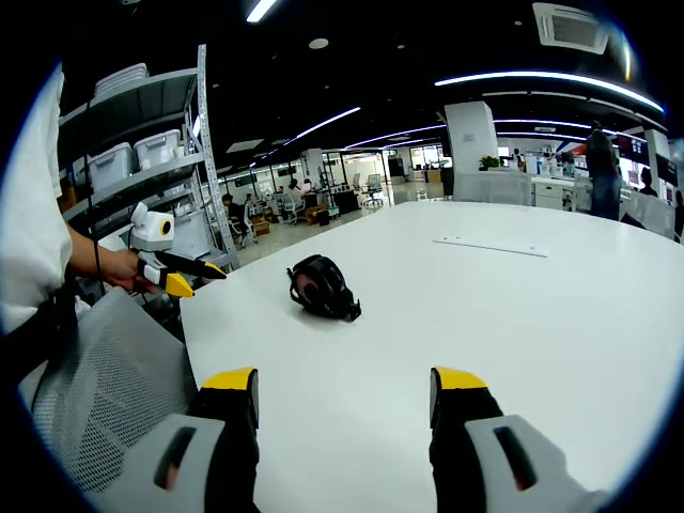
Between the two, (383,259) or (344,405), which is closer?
(344,405)

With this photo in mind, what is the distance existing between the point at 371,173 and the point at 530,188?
15.984 feet

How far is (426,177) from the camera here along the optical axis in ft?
16.624

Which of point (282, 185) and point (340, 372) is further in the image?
point (282, 185)

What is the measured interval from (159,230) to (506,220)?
0.898 metres

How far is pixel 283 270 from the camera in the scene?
0.548 metres

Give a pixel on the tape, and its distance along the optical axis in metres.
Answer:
[322, 286], 0.303 metres

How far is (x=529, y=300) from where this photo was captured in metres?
0.243

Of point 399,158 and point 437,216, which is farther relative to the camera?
point 399,158

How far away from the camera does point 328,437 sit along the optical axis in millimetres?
151

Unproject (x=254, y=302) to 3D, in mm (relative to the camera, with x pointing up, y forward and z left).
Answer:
(-76, 414, 179)

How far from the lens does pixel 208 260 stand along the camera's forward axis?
3.308 ft

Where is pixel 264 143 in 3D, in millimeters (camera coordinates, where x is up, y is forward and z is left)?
(3002, 4796, 2034)

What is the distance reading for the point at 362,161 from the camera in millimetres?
5151

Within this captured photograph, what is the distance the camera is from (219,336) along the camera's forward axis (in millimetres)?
323

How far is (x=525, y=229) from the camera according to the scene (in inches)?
19.47

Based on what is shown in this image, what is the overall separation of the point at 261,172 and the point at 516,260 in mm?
5896

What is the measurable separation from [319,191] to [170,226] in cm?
504.3
